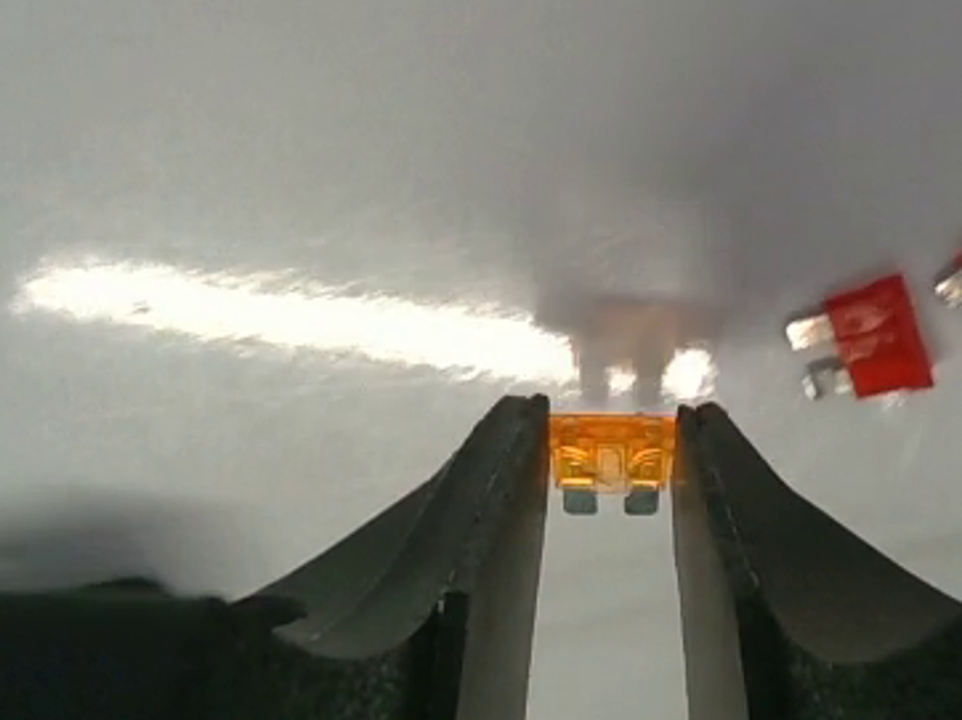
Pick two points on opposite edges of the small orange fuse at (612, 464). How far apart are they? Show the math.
Actual size ≈ 1.1 cm
Edge pixels: (612, 415), (612, 492)
Size in the image = 492 - 415 = 77 px
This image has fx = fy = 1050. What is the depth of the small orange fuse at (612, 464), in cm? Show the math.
Distance from the camera = focal length × actual size / size in the image = 1050 × 1.1 / 77 = 15.0 cm
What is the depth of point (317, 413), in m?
0.172
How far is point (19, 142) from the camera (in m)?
0.149
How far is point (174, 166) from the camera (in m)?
0.150
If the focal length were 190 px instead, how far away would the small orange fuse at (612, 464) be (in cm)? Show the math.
Distance from the camera = focal length × actual size / size in the image = 190 × 1.1 / 77 = 2.7 cm
